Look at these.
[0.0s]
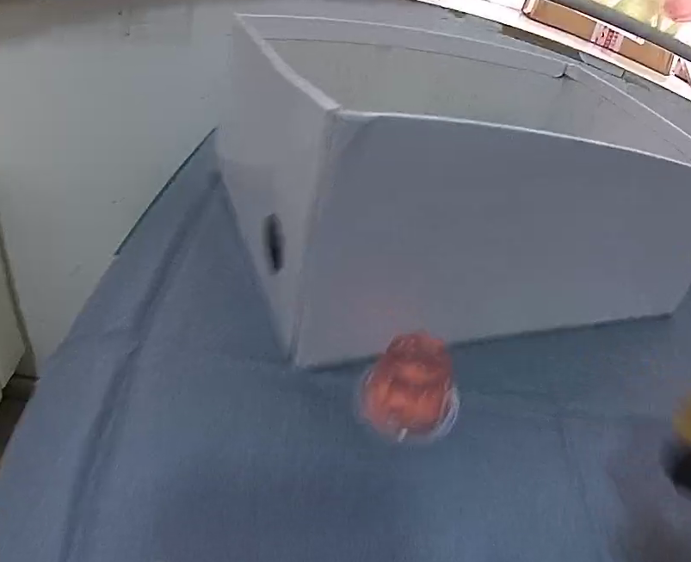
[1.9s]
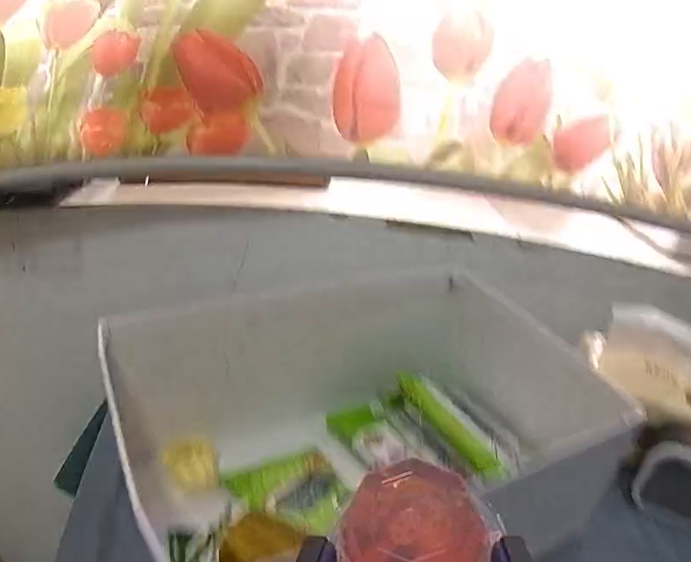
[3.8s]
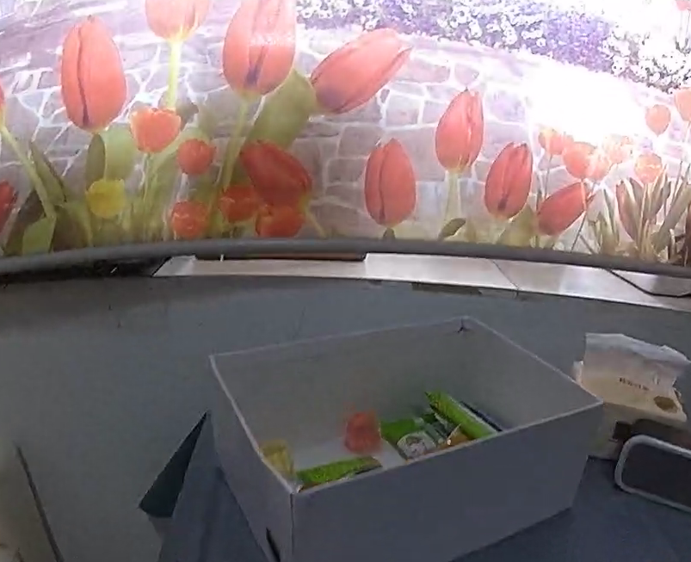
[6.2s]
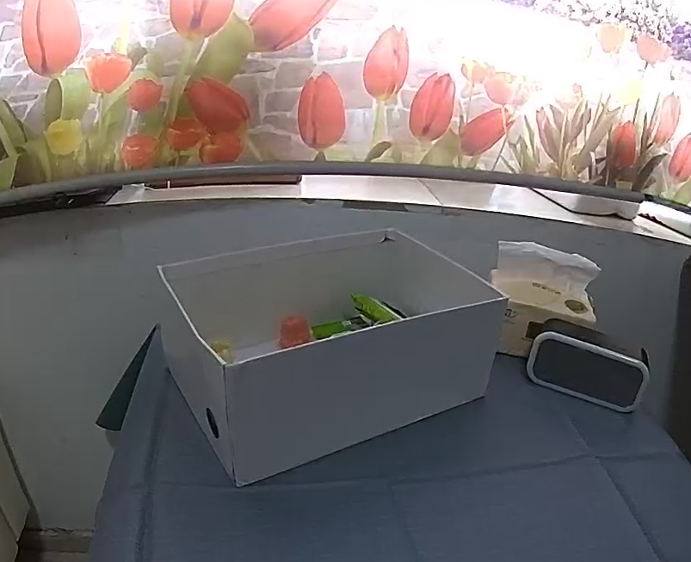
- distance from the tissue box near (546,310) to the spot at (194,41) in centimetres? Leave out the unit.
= 53.4
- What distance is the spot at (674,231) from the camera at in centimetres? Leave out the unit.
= 85.9
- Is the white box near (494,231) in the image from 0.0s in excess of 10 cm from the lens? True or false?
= true
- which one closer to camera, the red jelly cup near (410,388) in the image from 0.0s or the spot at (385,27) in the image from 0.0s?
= red jelly cup near (410,388) in the image from 0.0s
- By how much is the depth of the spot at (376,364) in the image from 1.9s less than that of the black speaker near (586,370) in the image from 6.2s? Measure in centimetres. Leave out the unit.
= 10.6
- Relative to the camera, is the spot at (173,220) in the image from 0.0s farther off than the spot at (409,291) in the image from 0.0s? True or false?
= true
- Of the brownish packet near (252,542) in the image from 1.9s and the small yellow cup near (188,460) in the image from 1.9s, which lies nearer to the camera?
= brownish packet
